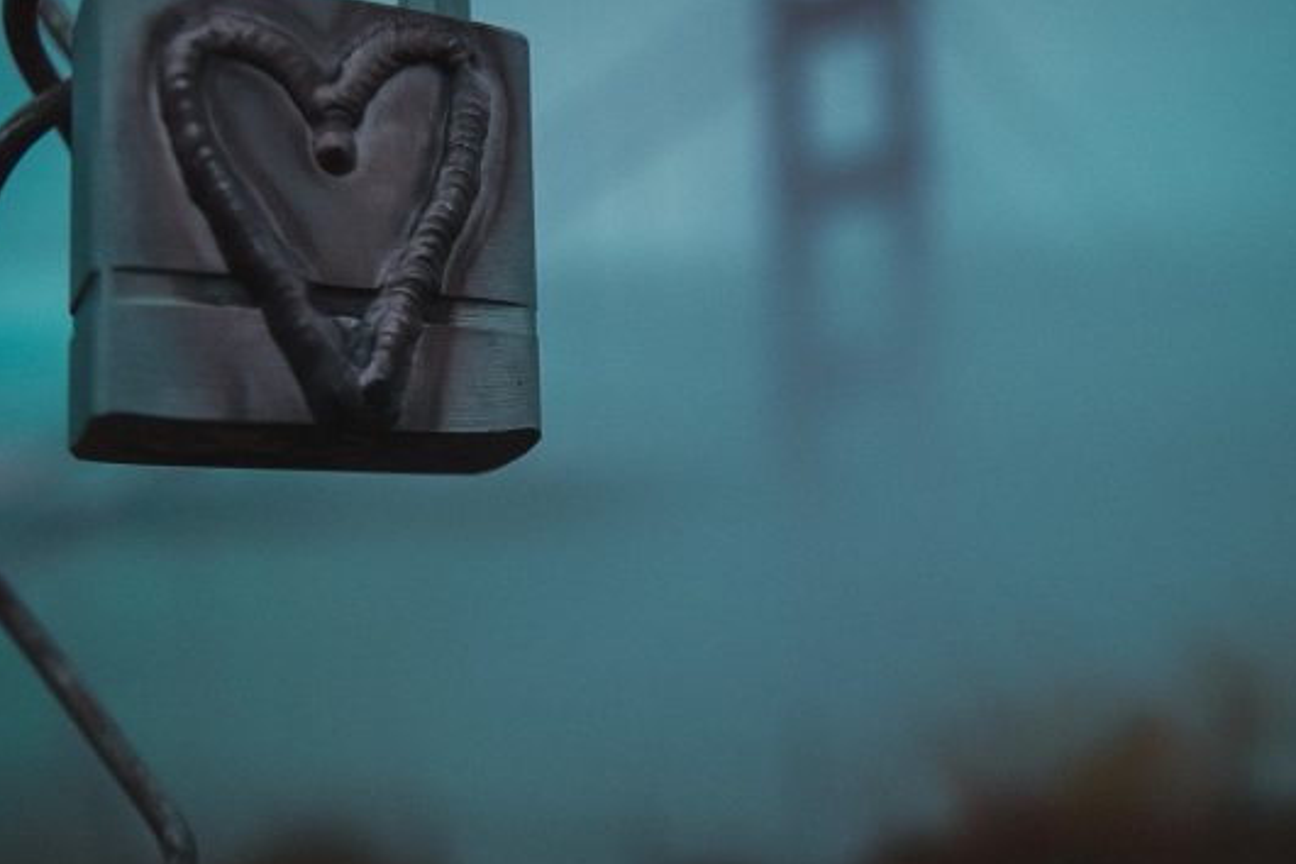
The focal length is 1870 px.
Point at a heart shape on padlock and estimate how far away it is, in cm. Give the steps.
Position in the image: (330, 123)
Opposite edges: (274, 23), (391, 428)
Apparent span = √((391 - 274)² + (428 - 23)²) = 422 px
Physical span ≈ 3.6 cm
Depth = focal length · physical span / apparent span = 1870 · 3.6 / 422 = 16.0 cm
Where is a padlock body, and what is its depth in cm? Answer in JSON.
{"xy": [298, 230], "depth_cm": 16.4}
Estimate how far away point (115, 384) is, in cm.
15.3
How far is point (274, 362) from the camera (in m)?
0.160
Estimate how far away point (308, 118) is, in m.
0.165
